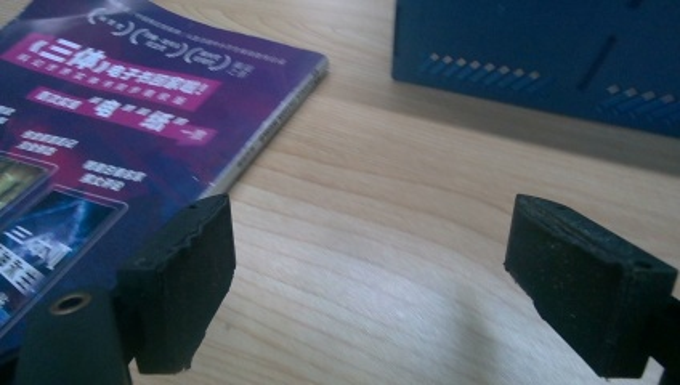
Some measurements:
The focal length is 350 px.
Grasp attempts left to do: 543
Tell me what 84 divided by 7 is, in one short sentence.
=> 84 divided by 7 is 12.
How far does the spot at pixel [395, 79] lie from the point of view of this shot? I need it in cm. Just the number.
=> 18.7
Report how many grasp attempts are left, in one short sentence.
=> There are 543 grasp attempts left.
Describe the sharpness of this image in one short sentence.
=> The image is somewhat blurry and lacks fine detail.
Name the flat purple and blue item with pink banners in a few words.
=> A magazine or book
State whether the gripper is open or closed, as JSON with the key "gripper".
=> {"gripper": "open"}
